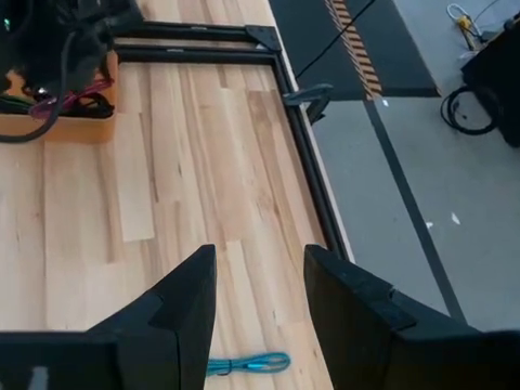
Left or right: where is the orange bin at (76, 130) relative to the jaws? left
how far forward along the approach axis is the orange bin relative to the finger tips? 37.3 cm
